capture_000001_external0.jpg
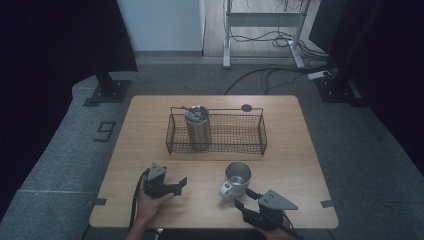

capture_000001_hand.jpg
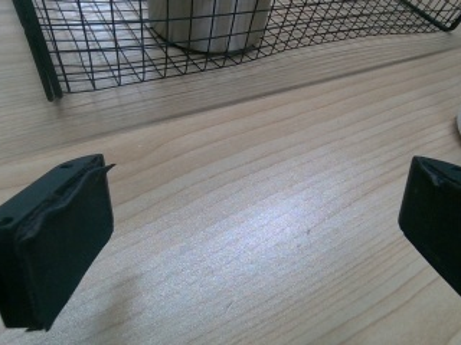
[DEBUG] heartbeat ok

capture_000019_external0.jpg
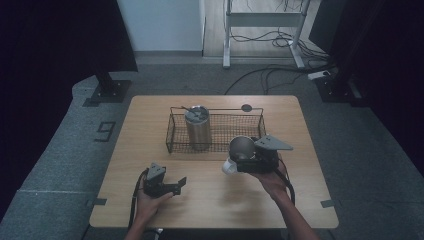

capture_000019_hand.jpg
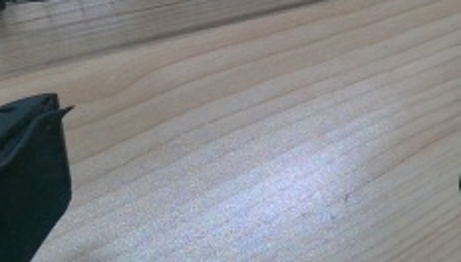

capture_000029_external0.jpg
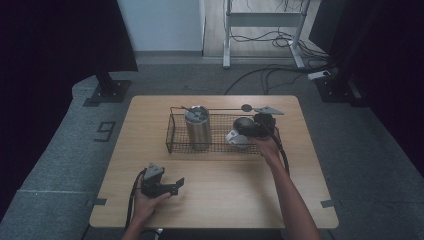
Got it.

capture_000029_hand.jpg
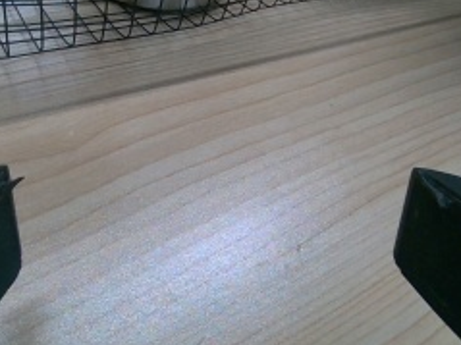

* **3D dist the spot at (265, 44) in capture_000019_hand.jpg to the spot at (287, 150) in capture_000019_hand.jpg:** 5 centimetres
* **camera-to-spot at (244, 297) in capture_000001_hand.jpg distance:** 12 centimetres
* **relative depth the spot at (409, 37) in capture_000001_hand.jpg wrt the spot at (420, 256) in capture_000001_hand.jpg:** 14 centimetres
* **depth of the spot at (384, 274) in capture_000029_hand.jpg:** 15 centimetres
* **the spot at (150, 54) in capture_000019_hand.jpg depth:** 17 centimetres
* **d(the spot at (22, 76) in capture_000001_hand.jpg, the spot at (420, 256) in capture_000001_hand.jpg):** 23 centimetres
